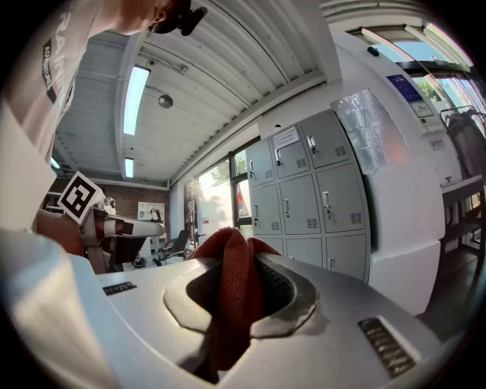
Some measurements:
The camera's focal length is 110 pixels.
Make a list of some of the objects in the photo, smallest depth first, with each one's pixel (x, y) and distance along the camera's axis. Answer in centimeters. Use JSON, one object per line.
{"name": "grey metal locker", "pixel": [339, 188], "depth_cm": 63.2}
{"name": "grey metal locker", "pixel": [325, 141], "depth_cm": 70.0}
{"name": "grey metal locker", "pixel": [309, 251], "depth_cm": 71.3}
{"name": "grey metal locker", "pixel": [301, 211], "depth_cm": 79.1}
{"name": "grey metal locker", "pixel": [291, 159], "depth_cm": 87.5}
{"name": "grey metal locker", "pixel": [276, 244], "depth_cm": 88.5}
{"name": "white paper notice", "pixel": [290, 136], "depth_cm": 88.8}
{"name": "grey metal locker", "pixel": [265, 212], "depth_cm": 99.2}
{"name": "grey metal locker", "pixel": [259, 159], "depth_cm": 109.0}

